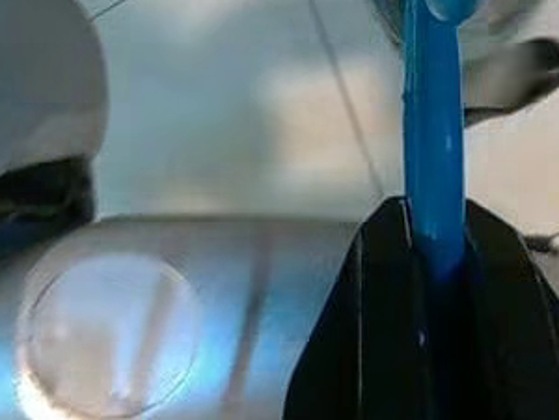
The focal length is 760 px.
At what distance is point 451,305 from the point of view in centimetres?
8.5

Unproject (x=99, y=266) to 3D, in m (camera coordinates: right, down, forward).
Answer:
(-0.054, 0.016, 0.241)

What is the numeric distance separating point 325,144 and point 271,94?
101 millimetres

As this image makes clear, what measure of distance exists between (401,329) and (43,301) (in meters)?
0.184

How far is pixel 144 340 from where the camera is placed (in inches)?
9.21

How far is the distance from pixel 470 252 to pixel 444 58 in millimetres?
23

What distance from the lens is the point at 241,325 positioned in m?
0.237

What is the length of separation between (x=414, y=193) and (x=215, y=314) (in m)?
0.155

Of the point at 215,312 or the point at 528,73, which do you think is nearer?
the point at 215,312

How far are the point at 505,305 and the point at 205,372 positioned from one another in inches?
6.55

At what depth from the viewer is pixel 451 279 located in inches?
3.35

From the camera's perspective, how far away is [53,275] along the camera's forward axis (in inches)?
9.58

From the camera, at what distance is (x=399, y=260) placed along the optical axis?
0.085 metres

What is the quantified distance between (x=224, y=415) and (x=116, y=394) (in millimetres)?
32

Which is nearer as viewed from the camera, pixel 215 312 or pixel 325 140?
pixel 215 312

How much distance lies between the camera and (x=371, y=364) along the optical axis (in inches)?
2.89

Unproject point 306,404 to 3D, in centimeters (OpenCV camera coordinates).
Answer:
(0.3, 1.8, 7.4)

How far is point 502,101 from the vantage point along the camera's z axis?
0.767m

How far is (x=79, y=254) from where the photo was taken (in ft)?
0.800

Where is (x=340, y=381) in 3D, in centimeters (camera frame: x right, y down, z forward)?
(0.6, 1.7, 7.5)
